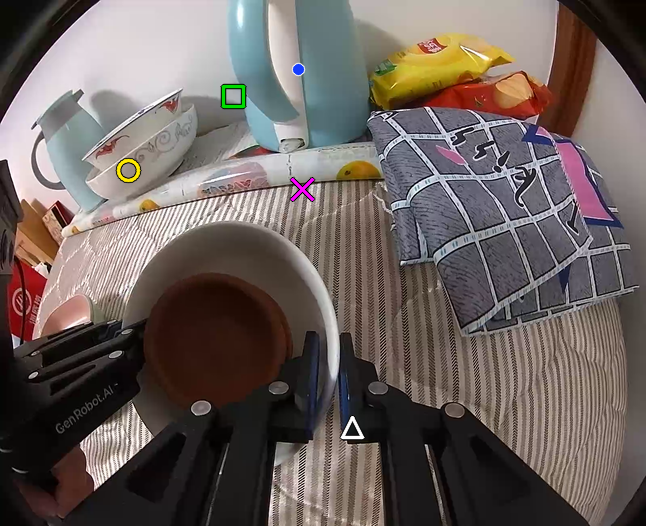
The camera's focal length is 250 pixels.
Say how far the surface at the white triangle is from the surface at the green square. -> Approx. 43.2 cm
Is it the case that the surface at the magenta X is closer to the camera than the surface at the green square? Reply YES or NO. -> YES
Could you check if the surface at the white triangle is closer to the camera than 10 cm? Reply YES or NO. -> YES
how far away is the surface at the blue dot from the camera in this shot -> Approx. 15.7 cm
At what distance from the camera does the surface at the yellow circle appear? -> Approx. 19.9 cm
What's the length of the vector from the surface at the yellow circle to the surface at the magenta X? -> Approx. 21.2 cm
